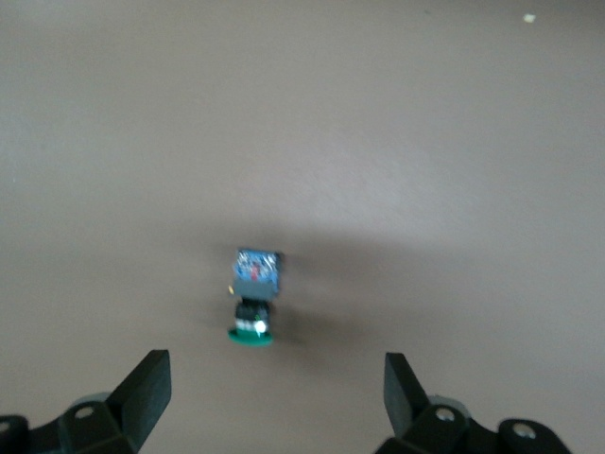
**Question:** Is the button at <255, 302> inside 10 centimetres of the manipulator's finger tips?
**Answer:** No

